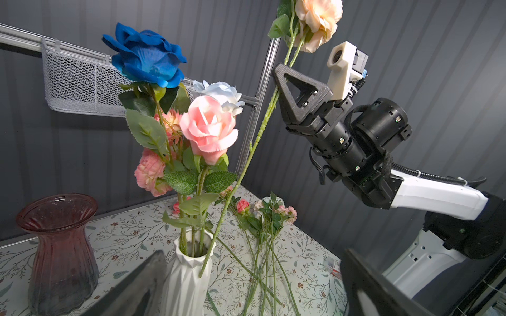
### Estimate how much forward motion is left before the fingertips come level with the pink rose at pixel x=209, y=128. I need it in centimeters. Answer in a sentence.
To be level with the pink rose at pixel x=209, y=128, the gripper must still advance 9.6cm.

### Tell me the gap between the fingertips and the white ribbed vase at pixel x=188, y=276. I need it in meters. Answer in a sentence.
Distance from the claw tips to the white ribbed vase at pixel x=188, y=276 is estimated at 0.264m.

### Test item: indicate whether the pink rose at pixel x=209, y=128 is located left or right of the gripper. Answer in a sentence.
The side of the gripper that the pink rose at pixel x=209, y=128 is on is the left.

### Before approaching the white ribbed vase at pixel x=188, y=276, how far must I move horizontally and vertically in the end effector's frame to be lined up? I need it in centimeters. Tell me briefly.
Shift 10.6cm to the left and 21.0cm down.

